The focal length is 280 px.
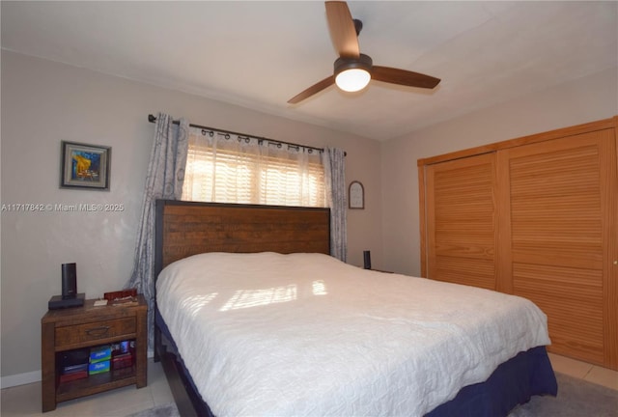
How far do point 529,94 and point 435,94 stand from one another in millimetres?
935

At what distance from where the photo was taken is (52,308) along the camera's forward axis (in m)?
1.95

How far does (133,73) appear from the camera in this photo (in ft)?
8.07

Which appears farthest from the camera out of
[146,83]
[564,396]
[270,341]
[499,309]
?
[146,83]

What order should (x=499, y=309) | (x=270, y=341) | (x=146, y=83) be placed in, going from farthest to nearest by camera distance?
1. (x=146, y=83)
2. (x=499, y=309)
3. (x=270, y=341)

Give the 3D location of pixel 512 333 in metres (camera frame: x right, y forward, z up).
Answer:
(1.12, 1.55, -0.69)

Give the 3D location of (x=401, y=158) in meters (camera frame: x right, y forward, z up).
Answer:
(1.34, 4.09, 0.72)

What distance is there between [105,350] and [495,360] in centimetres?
257

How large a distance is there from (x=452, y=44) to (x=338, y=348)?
2228mm

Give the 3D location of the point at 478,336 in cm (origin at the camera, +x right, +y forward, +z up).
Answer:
(81, 136, -61)

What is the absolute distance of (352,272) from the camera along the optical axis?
2615 millimetres

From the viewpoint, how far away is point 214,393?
101cm

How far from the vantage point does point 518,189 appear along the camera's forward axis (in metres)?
2.93

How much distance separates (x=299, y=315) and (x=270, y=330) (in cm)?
25

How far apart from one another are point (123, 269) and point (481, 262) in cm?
365

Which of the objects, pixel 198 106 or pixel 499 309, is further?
pixel 198 106

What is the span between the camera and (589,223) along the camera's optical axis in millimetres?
2486

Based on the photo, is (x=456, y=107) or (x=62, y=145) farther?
(x=456, y=107)

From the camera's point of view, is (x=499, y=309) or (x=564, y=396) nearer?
(x=499, y=309)

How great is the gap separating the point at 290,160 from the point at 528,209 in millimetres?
2556

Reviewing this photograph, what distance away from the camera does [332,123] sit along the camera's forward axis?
3670 millimetres

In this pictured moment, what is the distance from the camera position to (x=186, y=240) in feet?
8.48

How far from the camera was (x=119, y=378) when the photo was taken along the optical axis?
2002 millimetres
